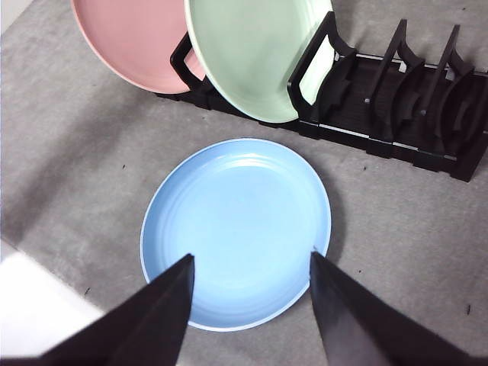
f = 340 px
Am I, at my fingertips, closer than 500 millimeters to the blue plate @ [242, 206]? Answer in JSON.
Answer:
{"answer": true}
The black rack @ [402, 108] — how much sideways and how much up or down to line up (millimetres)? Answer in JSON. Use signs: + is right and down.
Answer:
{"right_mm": 157, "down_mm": -14}
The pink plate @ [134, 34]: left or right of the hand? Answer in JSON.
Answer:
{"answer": "left"}
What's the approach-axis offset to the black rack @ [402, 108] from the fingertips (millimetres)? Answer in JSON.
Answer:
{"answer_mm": 256}
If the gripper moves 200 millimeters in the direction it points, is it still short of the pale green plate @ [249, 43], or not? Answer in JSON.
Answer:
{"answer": true}
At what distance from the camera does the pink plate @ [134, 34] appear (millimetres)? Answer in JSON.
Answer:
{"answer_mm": 423}
